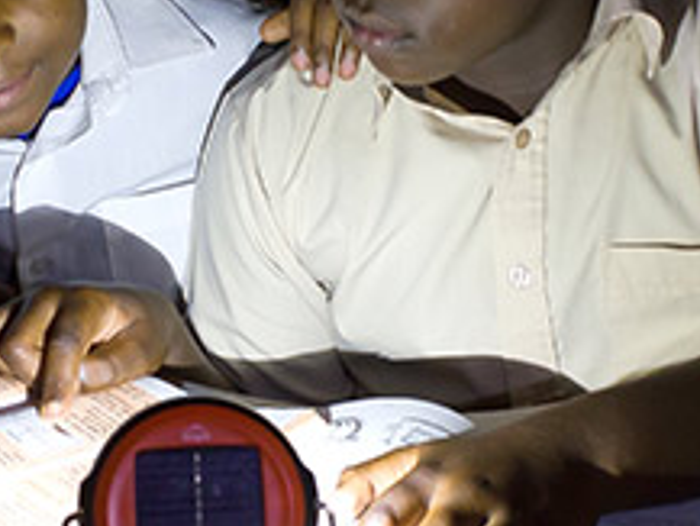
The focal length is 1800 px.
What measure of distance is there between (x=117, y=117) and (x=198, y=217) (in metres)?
0.25

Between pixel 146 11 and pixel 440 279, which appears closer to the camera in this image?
pixel 440 279

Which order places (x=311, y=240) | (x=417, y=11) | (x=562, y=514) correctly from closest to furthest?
1. (x=562, y=514)
2. (x=417, y=11)
3. (x=311, y=240)

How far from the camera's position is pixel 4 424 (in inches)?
47.4

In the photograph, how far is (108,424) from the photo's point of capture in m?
1.21

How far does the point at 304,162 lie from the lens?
1.50m

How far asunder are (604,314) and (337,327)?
238 millimetres

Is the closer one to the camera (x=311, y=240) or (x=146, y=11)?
(x=311, y=240)

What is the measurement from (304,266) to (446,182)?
0.15m

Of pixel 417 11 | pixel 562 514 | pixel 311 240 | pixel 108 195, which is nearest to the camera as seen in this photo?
pixel 562 514

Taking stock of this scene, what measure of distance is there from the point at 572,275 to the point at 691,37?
210 millimetres

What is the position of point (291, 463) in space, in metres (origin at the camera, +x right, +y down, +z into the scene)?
(-0.03, 0.10, 0.92)

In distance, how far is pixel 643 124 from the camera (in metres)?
1.41

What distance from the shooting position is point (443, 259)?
148 cm

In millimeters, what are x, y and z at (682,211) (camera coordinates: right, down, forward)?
(257, -41, 1417)

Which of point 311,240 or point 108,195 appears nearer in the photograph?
point 311,240

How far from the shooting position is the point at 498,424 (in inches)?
44.7

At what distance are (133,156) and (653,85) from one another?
1.94 ft

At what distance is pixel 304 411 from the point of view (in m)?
1.21

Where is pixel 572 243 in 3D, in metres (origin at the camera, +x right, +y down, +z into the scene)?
(0.18, -0.02, 1.45)

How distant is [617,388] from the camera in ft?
3.83

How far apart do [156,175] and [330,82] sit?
0.39 meters

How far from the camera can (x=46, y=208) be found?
175 centimetres
